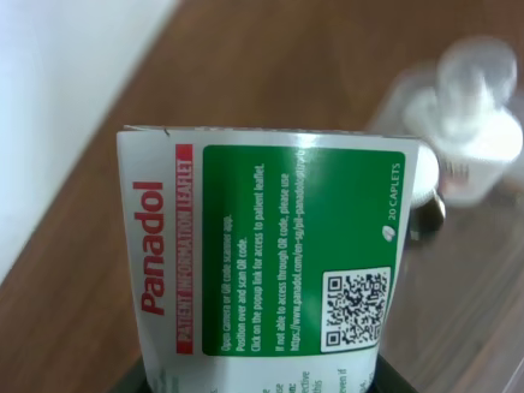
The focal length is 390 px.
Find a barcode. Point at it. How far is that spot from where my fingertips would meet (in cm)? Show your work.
Where the fingertips would meet: at (259, 355), depth ≈ 9.5 cm
Barcode: at (356, 289), depth ≈ 6.7 cm
Forward = object depth - fingertip depth = 6.7 - 9.5 = -2.8 cm
Right of the fingertips ≈ 1.7 cm
Down from the fingertips ≈ -2.1 cm
Straight-line distance = √(forward² + right² + down²) = √((-2.8)² + 1.7² + (-2.1)²) = 3.9 cm
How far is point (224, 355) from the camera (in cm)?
6.7
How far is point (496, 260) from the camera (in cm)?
27.3
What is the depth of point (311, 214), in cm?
6.3
